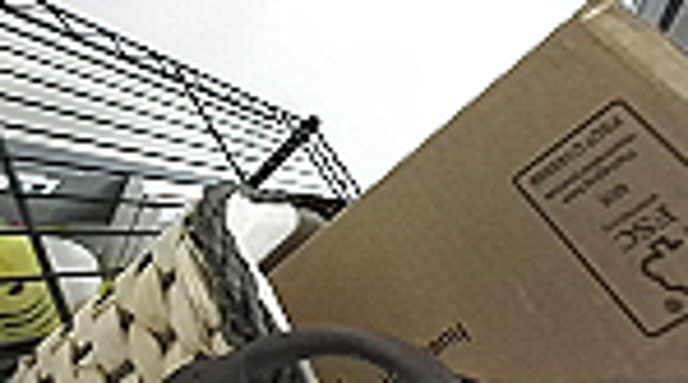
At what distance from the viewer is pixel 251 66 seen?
0.696 metres

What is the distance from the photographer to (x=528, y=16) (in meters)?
1.026

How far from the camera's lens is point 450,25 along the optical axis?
89.4cm

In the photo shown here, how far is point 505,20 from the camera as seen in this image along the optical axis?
3.265 ft

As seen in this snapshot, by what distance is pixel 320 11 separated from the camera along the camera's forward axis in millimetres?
692
